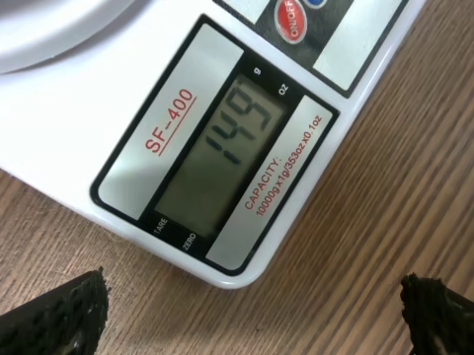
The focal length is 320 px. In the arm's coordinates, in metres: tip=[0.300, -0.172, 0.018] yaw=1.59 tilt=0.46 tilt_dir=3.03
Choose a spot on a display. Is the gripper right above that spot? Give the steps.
Display: pixel (197, 198)
Where the gripper would land: (258, 277)
Offset right in the image ≈ -0.020 m
Offset up in the image ≈ 0.027 m
Image right, in the arm's axes = (cos(yaw), sin(yaw)) = (cos(1.59), sin(1.59)) = (-0.019, 1.000)
Image up, in the arm's axes = (-sin(yaw), cos(yaw)) = (-1.000, -0.019)
Move = offset right * image right + offset up * image up = -0.020 * (-0.019, 1.000) + 0.027 * (-1.000, -0.019) = (-0.027, -0.021) m
Goal = tip + move = (0.300, -0.172) + (-0.027, -0.021) = (0.273, -0.193) m
Length of the move = sqrt((-0.027)^2 + (-0.021)^2) = 0.034 m
Lined up (within 0.02 m)? 0.034 >= 0.02, so no
